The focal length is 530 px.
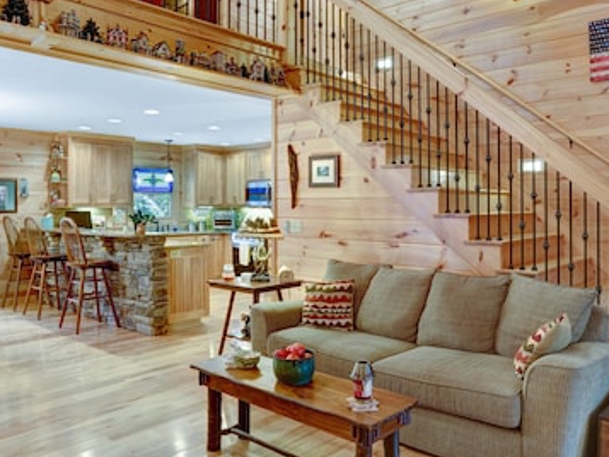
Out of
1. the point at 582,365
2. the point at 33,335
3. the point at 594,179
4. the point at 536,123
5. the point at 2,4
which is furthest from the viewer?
the point at 33,335

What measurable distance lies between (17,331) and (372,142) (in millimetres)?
4137

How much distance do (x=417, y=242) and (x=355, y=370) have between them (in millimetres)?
1850

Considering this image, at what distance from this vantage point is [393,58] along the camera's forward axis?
17.1 feet

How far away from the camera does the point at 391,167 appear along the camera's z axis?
396cm

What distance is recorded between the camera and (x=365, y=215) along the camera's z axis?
4.32 meters

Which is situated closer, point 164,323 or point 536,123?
point 536,123

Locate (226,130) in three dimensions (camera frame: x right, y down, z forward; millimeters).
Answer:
(-1094, -1380, 7448)

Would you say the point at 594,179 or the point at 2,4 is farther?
the point at 2,4

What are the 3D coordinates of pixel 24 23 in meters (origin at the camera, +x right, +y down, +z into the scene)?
(-1.80, -1.33, 3.46)

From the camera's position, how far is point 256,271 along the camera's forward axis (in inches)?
173

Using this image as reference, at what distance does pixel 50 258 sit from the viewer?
20.5 feet

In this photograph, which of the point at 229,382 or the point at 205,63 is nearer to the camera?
the point at 229,382

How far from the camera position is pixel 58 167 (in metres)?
7.69

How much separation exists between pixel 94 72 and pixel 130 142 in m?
4.27

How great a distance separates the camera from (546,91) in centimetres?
415

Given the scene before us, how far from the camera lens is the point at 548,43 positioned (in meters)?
4.12

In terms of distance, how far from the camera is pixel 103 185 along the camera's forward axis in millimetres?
8040

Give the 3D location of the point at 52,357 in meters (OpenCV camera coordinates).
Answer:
(-2.15, 1.10, 4.62)

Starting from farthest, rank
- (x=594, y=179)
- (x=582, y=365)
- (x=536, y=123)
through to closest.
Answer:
(x=536, y=123)
(x=594, y=179)
(x=582, y=365)

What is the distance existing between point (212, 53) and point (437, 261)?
2.61m

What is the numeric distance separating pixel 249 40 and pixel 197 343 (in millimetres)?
2878

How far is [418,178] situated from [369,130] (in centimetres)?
67
